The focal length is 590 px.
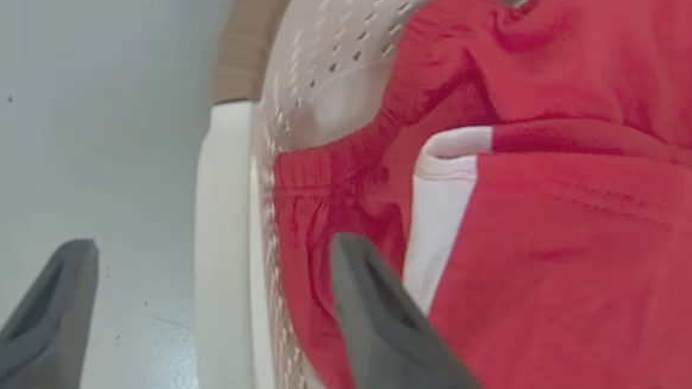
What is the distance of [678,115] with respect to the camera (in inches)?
9.06

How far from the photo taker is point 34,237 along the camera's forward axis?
0.912 feet

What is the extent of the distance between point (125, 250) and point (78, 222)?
2.9cm

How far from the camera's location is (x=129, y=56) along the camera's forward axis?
28.2 centimetres

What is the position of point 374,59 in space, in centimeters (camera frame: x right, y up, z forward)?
(1.0, 5.5, 24.5)

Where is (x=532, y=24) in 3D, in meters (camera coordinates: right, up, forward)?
(0.063, 0.059, 0.221)

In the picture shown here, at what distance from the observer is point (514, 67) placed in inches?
8.67

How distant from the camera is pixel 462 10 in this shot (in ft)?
0.73

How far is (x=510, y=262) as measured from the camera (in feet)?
0.69

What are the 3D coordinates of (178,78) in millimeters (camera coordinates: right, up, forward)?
(-83, 59, 286)

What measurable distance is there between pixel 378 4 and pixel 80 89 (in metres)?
0.16

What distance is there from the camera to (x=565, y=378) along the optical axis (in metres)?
0.21

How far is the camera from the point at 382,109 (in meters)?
0.24

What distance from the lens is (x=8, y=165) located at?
27.5 cm

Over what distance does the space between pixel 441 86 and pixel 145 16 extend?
0.499ft

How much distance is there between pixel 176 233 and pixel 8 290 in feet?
0.31

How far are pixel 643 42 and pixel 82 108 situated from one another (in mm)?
240

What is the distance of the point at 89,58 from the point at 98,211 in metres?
0.08
